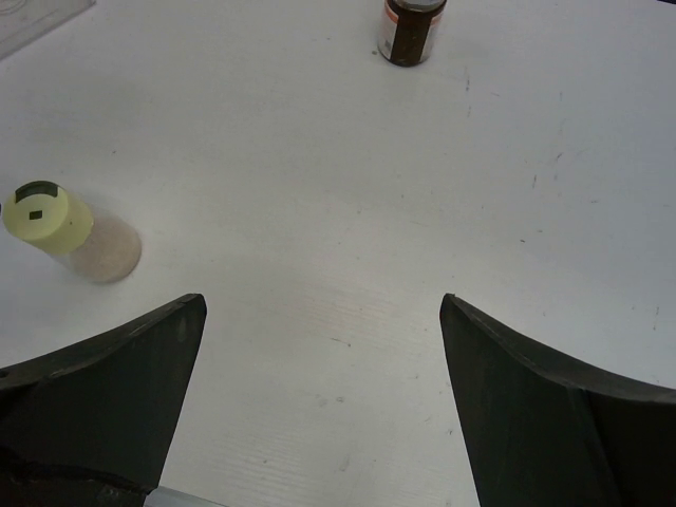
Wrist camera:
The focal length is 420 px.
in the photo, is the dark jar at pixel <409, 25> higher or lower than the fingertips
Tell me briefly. The dark jar at pixel <409, 25> is higher in the photo.
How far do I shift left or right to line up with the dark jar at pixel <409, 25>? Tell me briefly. Probably 7.5 centimetres to the right.
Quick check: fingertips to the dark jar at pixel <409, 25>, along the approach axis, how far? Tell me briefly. Something like 36.1 centimetres.
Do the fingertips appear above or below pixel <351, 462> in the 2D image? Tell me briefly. In the 2D image, the fingertips are above pixel <351, 462>.
